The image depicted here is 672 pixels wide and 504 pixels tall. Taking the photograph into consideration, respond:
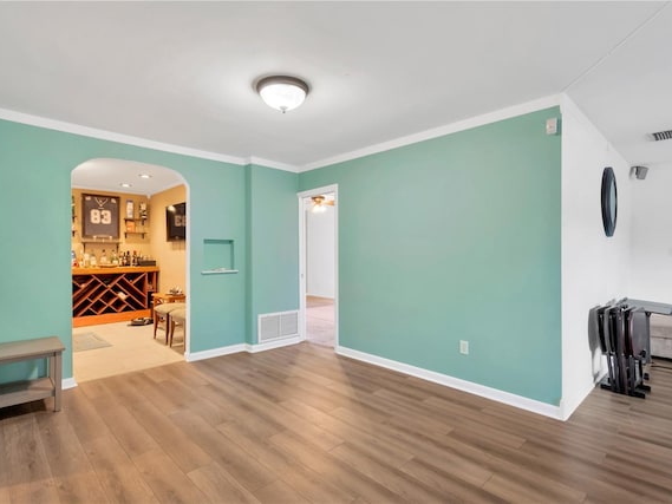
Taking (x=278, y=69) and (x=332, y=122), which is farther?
(x=332, y=122)

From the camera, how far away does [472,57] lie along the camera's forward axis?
2.29m

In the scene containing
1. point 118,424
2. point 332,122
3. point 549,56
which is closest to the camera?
point 549,56

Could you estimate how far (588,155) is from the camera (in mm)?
3315

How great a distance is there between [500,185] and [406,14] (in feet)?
5.84

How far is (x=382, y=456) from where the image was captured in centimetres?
231

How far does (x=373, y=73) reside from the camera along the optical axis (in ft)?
8.18

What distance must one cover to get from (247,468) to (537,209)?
9.12 ft

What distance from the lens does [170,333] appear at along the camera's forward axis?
5064 mm

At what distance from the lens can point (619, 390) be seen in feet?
10.8

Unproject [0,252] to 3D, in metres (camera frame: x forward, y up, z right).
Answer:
(3.10, 0.00, -2.83)

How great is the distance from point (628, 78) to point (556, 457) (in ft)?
8.36

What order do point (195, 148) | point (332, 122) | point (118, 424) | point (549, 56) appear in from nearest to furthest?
point (549, 56) → point (118, 424) → point (332, 122) → point (195, 148)

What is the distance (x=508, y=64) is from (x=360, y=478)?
105 inches

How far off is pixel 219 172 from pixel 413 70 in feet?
9.49

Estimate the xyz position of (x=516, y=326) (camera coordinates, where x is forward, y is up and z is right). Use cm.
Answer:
(308, -62, 150)

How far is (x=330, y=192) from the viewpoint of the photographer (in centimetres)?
480

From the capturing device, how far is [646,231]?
499 centimetres

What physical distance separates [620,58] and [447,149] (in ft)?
4.70

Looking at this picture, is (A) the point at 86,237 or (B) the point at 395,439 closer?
(B) the point at 395,439

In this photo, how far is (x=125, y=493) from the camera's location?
1942mm

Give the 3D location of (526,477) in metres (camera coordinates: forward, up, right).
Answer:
(2.09, -1.27, 1.07)

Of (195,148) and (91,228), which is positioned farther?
(91,228)
